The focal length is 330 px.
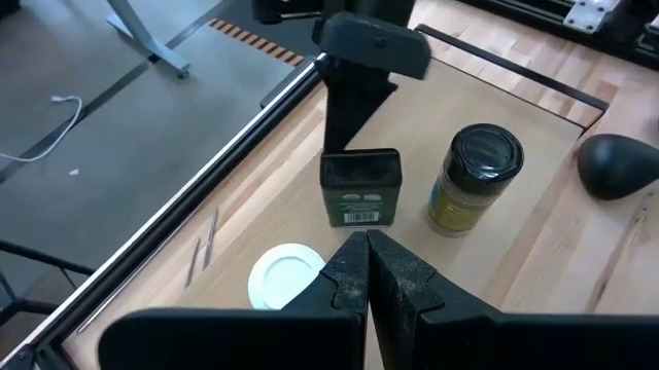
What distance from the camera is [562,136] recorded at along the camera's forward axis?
324 millimetres

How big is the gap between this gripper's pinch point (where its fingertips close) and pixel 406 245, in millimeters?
188

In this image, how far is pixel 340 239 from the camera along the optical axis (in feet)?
0.964

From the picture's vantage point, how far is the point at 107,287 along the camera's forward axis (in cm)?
43.3

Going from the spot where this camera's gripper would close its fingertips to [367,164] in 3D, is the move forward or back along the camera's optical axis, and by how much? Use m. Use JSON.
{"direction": "forward", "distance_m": 0.121}

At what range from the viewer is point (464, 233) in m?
0.288

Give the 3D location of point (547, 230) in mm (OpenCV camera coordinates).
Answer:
(280, 56, 429)

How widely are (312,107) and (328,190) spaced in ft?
1.163

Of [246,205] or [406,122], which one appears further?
[246,205]

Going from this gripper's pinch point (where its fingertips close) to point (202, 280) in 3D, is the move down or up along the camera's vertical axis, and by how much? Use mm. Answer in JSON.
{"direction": "down", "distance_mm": 61}

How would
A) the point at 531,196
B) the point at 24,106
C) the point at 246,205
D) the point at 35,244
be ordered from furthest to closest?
1. the point at 24,106
2. the point at 35,244
3. the point at 246,205
4. the point at 531,196

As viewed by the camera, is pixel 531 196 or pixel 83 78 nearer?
pixel 531 196

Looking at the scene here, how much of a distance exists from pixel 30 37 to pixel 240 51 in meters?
1.326

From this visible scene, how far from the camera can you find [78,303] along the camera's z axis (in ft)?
1.392

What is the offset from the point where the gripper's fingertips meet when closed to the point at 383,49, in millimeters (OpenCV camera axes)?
(15, -85, 49)

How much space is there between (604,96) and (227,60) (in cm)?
166.4

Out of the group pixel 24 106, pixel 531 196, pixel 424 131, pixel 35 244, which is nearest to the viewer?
pixel 531 196

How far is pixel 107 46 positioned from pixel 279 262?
2.262 m

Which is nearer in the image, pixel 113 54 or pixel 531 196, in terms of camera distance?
pixel 531 196

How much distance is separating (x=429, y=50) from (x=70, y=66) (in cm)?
230.8

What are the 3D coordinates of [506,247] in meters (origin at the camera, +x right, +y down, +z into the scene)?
(0.147, 0.050, 0.279)

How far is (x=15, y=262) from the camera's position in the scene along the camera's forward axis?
1.320m

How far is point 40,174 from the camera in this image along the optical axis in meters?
1.505

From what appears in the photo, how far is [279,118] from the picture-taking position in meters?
0.543

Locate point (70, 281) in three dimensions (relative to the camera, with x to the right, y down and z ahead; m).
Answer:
(-0.663, 0.237, 0.836)

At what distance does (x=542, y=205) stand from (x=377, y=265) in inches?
17.80

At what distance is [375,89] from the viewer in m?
0.233
